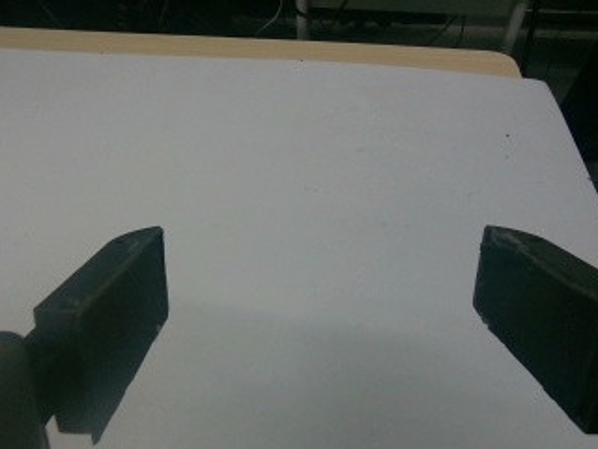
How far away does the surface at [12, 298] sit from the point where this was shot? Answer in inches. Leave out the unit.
7.7
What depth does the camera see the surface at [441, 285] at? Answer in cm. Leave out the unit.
19.8
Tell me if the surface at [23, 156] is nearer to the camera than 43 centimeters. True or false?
True
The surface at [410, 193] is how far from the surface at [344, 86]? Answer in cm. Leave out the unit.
12.9
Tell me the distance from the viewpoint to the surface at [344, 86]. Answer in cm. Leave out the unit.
32.7
